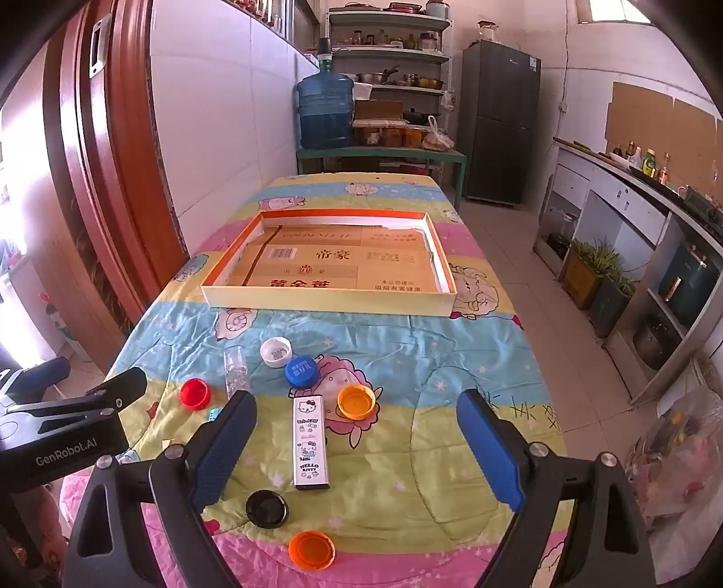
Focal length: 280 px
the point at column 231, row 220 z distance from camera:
53.3 cm
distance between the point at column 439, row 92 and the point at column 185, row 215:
225.9 cm
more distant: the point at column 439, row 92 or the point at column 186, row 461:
the point at column 439, row 92
